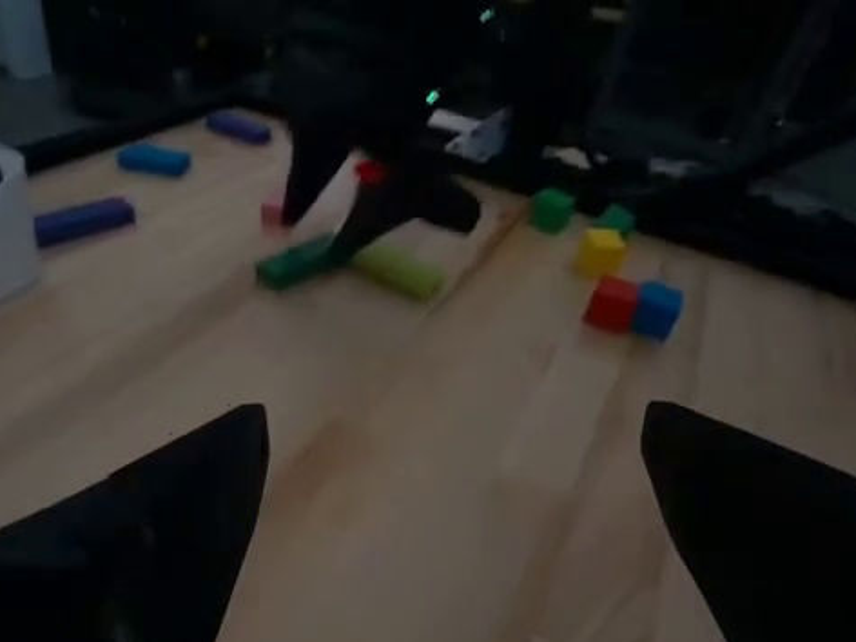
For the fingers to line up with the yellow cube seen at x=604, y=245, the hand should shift fifteen centimetres right.
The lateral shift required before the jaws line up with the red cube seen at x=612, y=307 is fourteen centimetres right.
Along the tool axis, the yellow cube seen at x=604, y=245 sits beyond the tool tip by thirty-nine centimetres.
